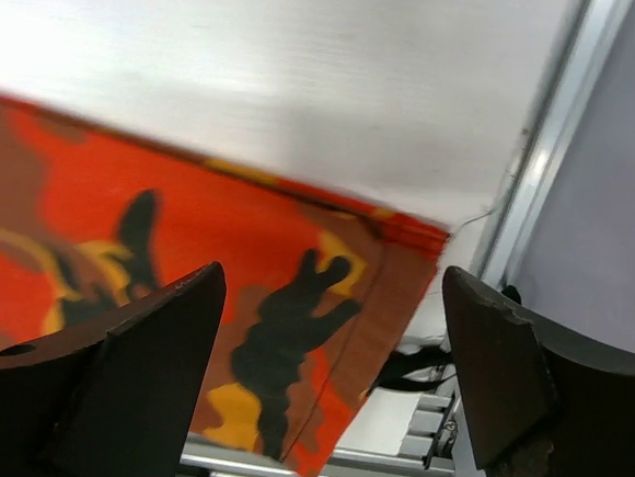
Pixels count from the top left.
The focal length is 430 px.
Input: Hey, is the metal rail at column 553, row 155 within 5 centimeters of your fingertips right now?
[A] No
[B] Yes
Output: [A]
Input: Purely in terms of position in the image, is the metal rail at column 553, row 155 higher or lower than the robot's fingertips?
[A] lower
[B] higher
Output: [B]
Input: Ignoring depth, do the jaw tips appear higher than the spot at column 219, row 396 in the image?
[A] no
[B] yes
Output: [B]
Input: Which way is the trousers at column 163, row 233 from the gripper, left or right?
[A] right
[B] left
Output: [B]
